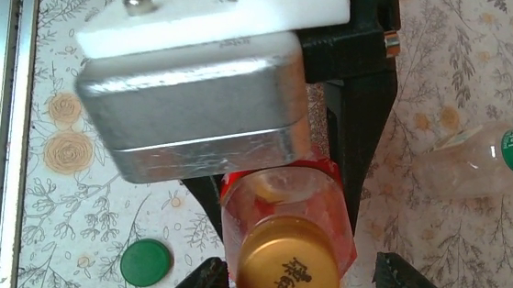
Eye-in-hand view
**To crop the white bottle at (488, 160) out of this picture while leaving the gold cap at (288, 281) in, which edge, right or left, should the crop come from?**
right

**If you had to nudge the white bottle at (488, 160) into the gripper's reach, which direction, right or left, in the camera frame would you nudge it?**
left

